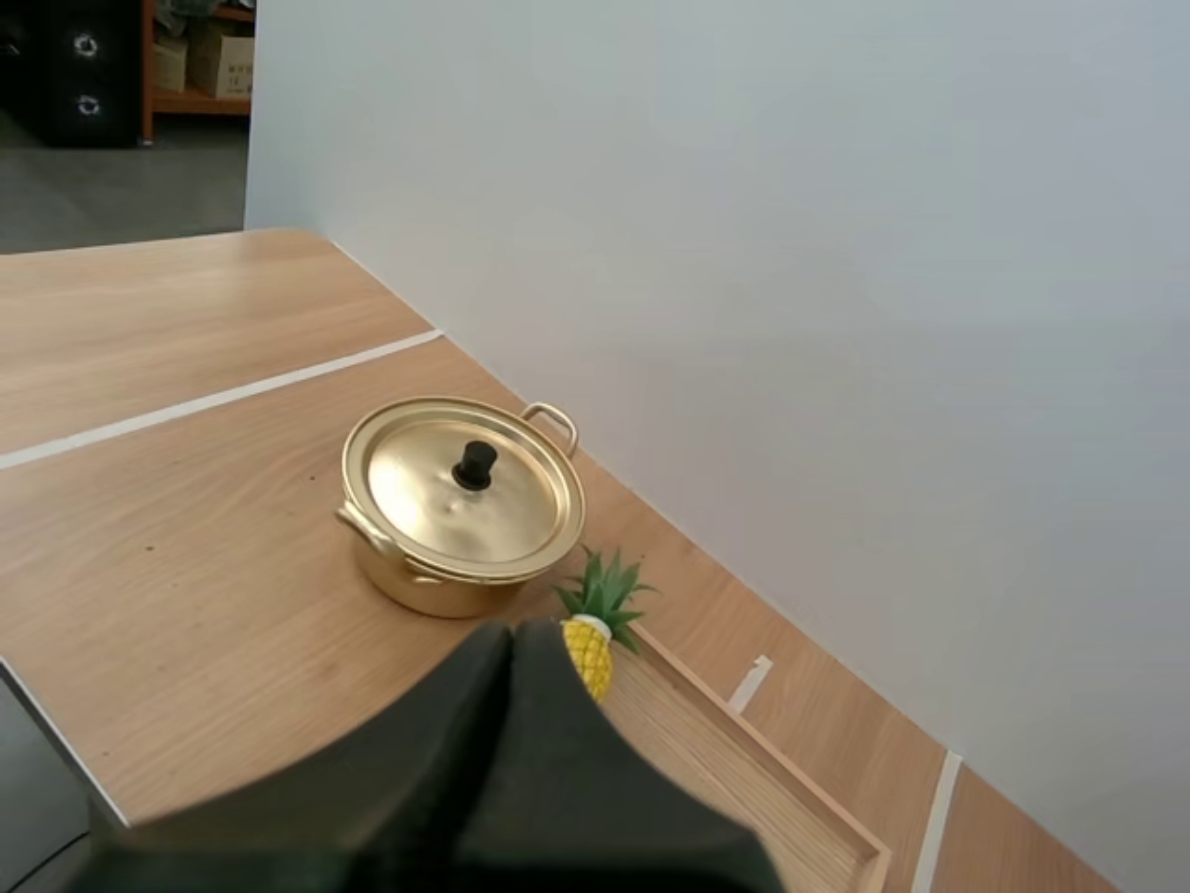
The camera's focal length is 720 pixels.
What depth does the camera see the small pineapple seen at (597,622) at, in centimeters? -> I'd estimate 46.8 centimeters.
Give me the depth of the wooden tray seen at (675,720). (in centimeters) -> Roughly 49.4 centimeters from the viewpoint.
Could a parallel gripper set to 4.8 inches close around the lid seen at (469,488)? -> No
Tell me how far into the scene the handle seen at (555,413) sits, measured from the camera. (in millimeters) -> Looks like 569 millimeters.
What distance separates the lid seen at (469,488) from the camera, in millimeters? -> It's roughly 487 millimeters from the lens.
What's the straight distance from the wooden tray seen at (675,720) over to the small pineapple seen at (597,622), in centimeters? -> Best guess: 9.6 centimeters.
